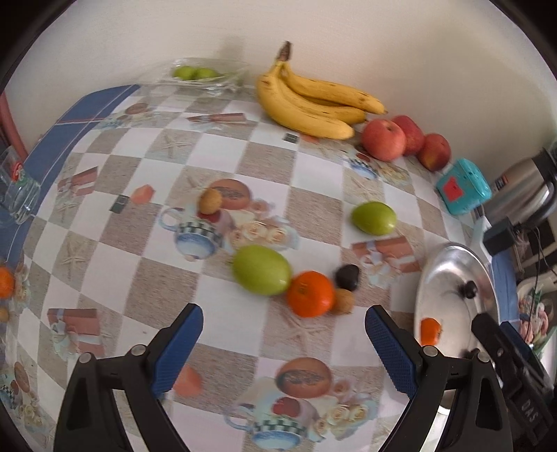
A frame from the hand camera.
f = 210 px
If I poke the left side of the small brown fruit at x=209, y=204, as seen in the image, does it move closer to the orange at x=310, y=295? Yes
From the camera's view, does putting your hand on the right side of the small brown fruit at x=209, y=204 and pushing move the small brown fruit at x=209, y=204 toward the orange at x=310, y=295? No
